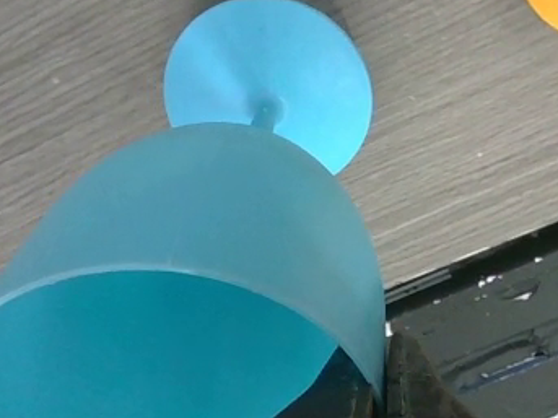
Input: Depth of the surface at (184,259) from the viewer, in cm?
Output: 10.6 centimeters
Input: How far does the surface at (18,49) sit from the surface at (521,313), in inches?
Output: 9.7 inches
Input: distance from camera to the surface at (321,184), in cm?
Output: 14.3 centimeters
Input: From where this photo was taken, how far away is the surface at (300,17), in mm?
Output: 245 millimeters
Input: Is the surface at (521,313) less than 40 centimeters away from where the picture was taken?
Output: yes
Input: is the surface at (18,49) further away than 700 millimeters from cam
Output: no
